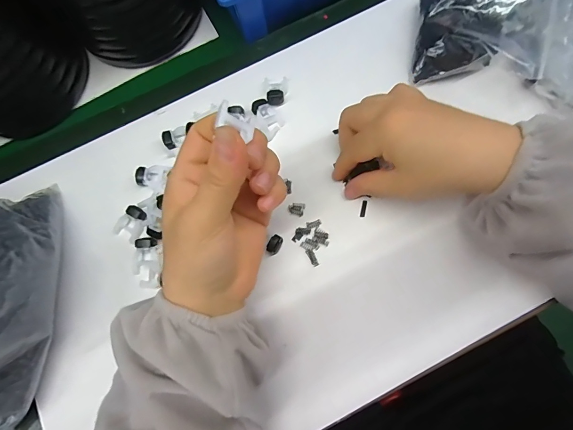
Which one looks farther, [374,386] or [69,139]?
[69,139]

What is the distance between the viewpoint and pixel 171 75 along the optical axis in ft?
1.217

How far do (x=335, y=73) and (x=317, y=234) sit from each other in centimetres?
17.2

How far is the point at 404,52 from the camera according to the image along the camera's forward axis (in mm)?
333

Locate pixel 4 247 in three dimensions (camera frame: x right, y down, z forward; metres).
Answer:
(-0.195, 0.022, 0.249)

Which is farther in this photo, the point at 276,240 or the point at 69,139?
the point at 69,139

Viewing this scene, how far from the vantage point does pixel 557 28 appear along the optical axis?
0.264 meters

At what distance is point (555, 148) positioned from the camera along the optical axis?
19.3 centimetres

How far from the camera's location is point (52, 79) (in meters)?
0.343

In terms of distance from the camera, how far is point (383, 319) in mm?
282

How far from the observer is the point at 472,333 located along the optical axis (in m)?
0.267

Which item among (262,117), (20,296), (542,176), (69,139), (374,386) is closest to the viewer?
(542,176)

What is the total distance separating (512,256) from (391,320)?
0.338ft

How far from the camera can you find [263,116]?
1.045ft

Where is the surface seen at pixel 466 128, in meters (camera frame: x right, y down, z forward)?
(0.120, -0.058, 0.225)

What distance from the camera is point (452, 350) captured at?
0.270 m

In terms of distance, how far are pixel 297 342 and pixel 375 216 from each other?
0.120m

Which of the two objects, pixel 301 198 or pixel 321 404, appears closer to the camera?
pixel 321 404

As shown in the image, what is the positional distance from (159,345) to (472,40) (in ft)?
1.069

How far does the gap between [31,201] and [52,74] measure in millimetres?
133

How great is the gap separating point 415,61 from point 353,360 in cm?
26.9

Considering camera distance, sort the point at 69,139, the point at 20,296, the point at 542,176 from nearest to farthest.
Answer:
1. the point at 542,176
2. the point at 20,296
3. the point at 69,139

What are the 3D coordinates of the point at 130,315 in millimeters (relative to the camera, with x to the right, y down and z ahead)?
(-96, 62, 218)
